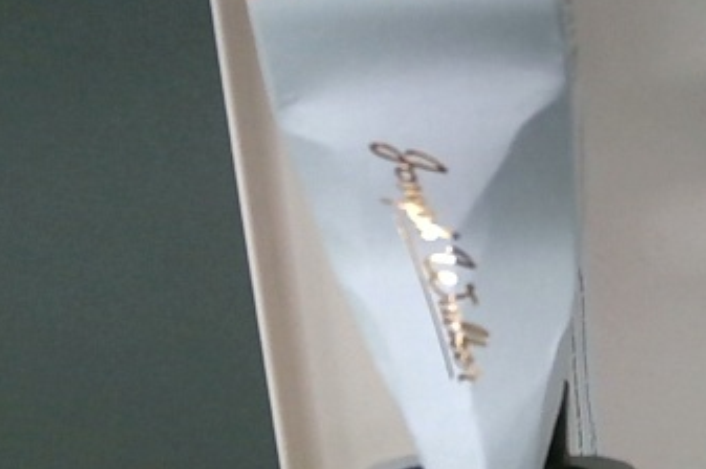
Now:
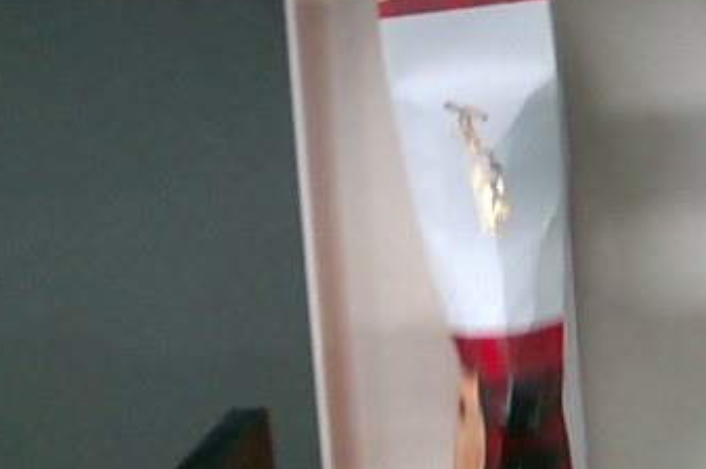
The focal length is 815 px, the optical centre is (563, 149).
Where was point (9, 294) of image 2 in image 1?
out of view
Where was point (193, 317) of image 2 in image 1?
[149, 272]
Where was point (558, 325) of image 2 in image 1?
moved
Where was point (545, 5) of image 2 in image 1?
moved
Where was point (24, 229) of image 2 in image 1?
out of view
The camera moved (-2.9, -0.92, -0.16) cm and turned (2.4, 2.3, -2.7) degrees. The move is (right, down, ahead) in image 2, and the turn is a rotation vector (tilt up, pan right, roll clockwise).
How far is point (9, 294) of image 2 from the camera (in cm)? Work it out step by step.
Match in image 1: out of view, so can't triangulate
Depth by eye ≈ 25.7 cm
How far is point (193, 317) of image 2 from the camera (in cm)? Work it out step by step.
Match in image 1: (149, 272)
Lens distortion: small
Corrected for the turn = (149, 272) rotated by (-2.4, -2.3, 2.7) degrees = (98, 289)
Disparity in x = 98 - 193 = -95 px
Pixels from centre = 98 - 563 = -465 px
Depth = (focal length * move right - pixels from centre * move ahead) / disparity = (815 * (-2.9) - (-465) * (-0.16)) / (-95) = (-2363.5 - 74.4) / (-95) = -2437.9 / (-95) = 25.7 cm
